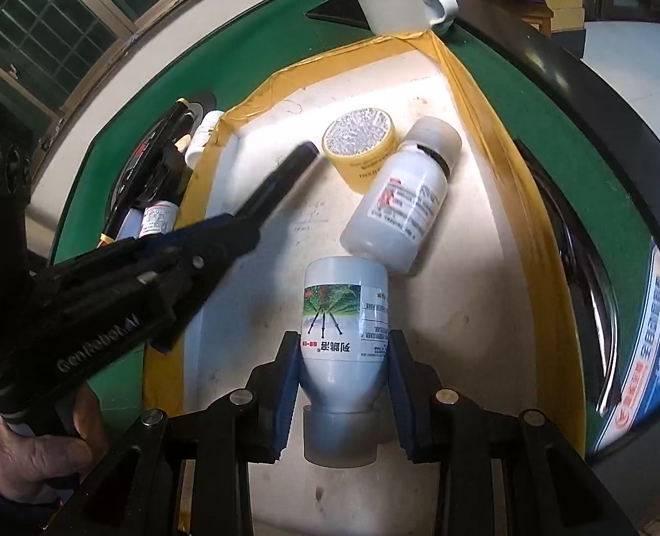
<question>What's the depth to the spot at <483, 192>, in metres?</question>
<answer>~0.128 metres.</answer>
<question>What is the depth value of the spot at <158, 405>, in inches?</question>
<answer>~5.4 inches.</answer>
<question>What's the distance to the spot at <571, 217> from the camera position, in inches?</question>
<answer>~3.6 inches.</answer>
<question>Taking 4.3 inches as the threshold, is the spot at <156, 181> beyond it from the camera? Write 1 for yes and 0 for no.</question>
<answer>1</answer>
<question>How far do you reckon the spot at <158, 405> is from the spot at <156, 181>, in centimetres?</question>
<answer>~17.3 centimetres.</answer>
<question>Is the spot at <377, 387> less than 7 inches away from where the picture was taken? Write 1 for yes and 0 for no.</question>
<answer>1</answer>
